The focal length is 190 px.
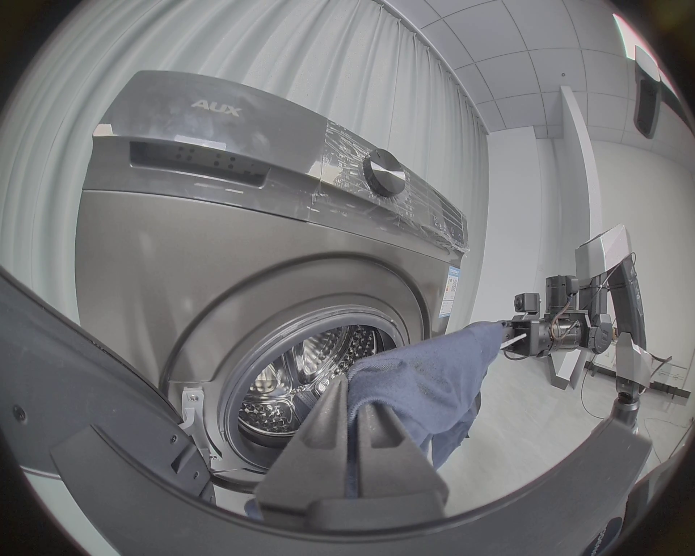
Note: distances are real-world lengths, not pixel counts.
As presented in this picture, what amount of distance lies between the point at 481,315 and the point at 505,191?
170.5 cm

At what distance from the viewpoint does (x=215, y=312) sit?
0.147m

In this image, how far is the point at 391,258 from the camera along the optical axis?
24.9 centimetres

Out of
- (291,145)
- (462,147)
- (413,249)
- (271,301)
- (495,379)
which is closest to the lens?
(291,145)

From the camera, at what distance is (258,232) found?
0.493 feet

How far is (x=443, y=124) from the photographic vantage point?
47.96 inches

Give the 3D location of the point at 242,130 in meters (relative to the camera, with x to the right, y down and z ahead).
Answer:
(-0.087, -0.121, 0.117)

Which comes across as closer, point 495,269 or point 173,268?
point 173,268

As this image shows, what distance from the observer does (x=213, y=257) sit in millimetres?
133

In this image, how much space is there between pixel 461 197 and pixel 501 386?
163.7cm

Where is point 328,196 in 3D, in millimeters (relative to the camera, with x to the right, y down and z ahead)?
(-19, -80, 177)

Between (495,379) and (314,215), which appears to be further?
(495,379)

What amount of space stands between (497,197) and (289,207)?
296.1 cm

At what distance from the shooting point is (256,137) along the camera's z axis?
0.125 meters

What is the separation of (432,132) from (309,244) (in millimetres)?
1560

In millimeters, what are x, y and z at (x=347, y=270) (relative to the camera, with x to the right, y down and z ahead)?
(-1, -8, 223)

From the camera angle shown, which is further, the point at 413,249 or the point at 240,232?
the point at 413,249

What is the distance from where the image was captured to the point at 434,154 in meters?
1.165

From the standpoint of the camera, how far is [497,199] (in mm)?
2006

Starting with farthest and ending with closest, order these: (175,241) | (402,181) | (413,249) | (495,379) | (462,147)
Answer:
(462,147), (495,379), (413,249), (402,181), (175,241)

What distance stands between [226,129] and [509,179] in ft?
10.217

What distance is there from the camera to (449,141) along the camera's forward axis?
128.8 centimetres

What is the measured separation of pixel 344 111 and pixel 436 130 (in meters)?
0.921
